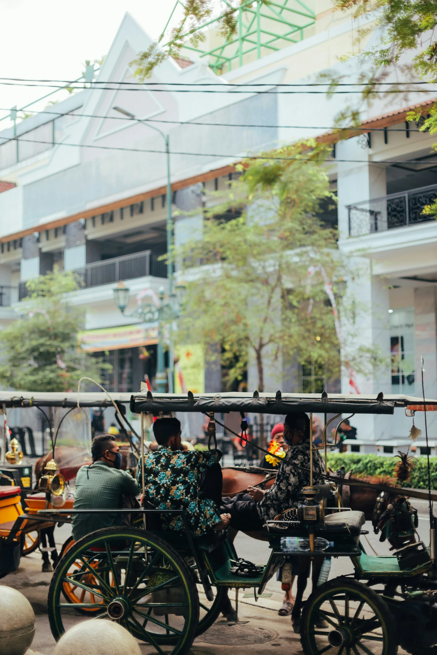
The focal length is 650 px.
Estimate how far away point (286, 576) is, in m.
5.680
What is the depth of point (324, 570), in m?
6.254
